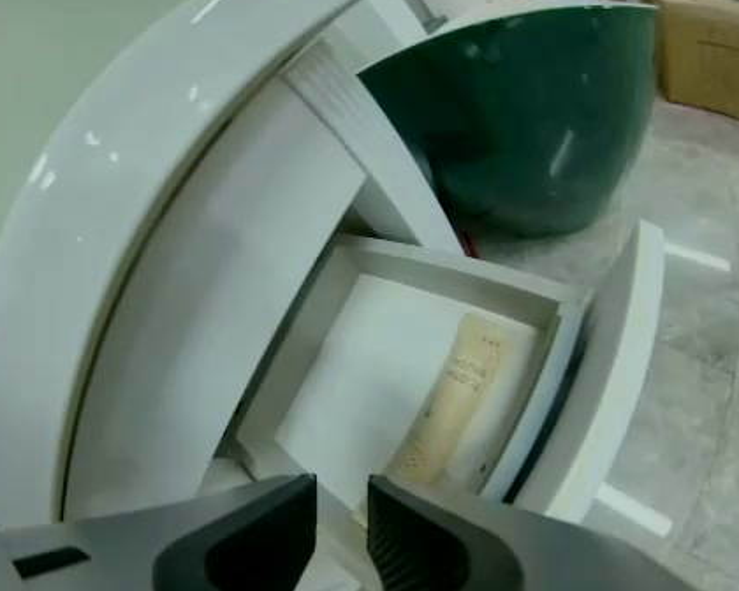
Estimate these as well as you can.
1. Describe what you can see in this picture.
An open white drawer with a paper toothbrush packet inside sits below a curved white surface, with a glossy dark green rounded object and a cardboard box on the grey floor behind it.
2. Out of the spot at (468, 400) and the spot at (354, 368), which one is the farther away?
spot at (354, 368)
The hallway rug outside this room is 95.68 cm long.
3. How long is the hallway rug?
The hallway rug is 95.68 cm long.
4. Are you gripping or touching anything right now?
No, my gripper's jaws are open and don't appear to be holding anything.
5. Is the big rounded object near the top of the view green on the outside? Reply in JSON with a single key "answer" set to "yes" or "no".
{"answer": "yes"}
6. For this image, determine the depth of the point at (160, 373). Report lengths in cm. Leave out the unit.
11.2
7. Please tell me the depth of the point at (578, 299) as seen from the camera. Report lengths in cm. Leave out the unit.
16.0
